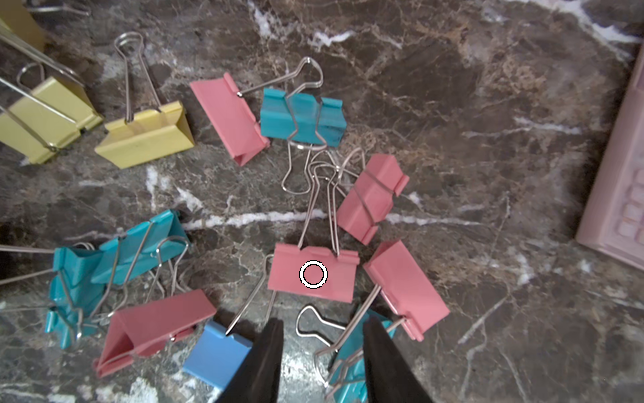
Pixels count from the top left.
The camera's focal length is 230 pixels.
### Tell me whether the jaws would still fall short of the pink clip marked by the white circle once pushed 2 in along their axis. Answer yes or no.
no

